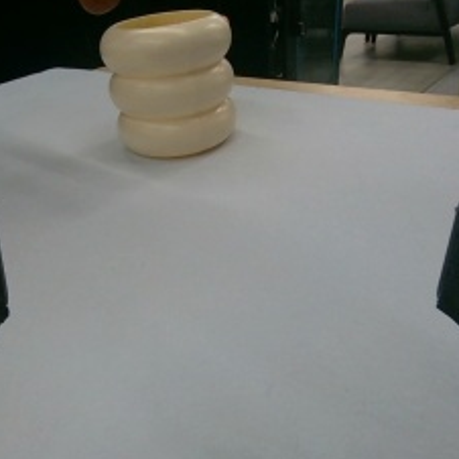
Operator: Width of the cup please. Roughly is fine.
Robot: 0.1 m.
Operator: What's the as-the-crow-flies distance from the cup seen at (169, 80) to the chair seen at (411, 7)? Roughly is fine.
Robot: 3.4 m.
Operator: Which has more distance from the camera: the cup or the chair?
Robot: The chair.
